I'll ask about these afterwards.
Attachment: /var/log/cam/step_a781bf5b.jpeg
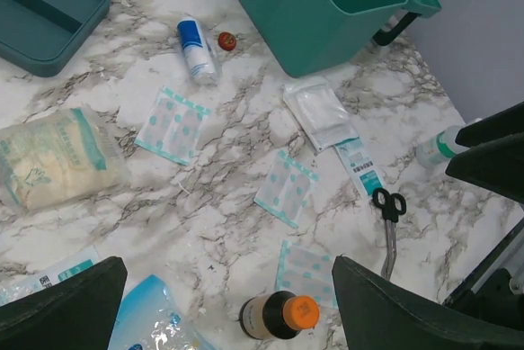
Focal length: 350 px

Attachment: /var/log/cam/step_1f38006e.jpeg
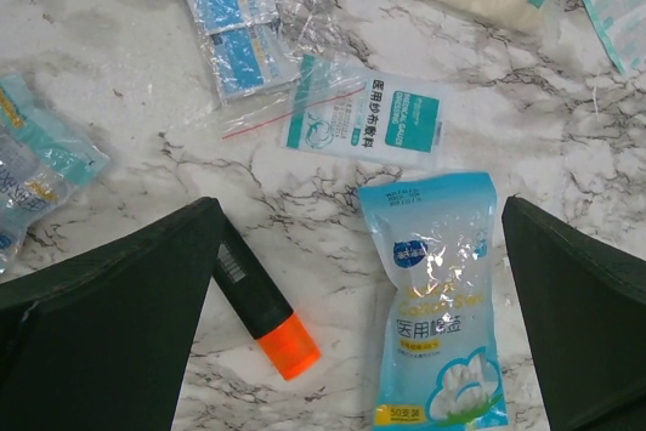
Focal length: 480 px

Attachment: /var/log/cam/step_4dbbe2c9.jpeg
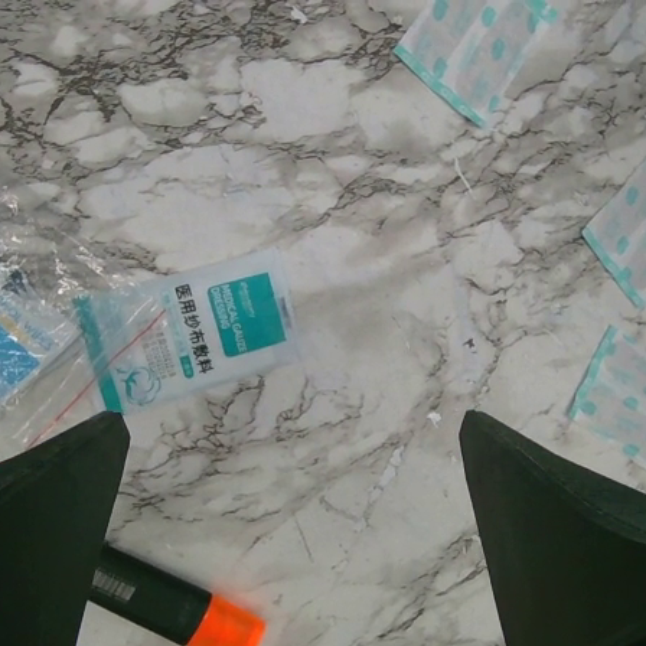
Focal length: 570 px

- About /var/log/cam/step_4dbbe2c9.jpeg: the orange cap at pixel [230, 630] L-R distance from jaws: 0.04 m left
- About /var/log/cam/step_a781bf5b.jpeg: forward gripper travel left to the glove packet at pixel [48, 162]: 0.18 m
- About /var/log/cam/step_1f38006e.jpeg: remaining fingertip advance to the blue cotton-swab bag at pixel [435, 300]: 0.03 m
